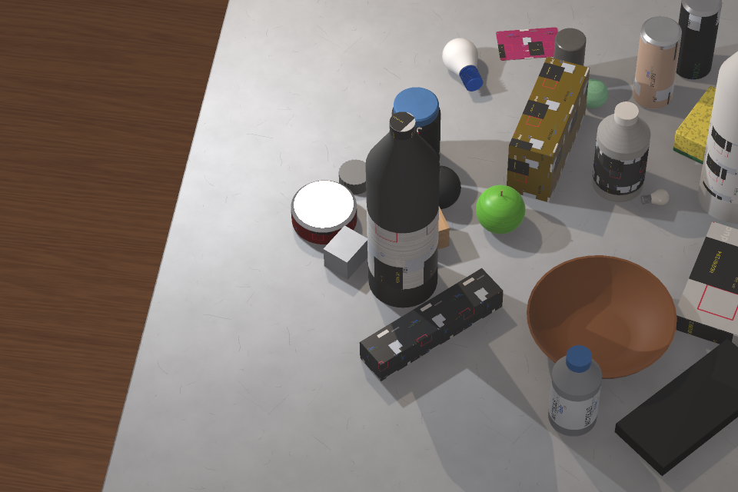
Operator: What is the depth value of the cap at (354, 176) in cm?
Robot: roughly 281 centimeters
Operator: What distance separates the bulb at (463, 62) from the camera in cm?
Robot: roughly 291 centimeters
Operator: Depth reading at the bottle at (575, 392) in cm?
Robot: roughly 252 centimeters
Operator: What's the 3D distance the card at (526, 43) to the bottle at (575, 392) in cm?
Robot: roughly 64 centimeters
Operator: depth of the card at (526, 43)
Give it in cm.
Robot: roughly 298 centimeters
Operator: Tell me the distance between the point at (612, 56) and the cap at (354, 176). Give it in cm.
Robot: roughly 42 centimeters
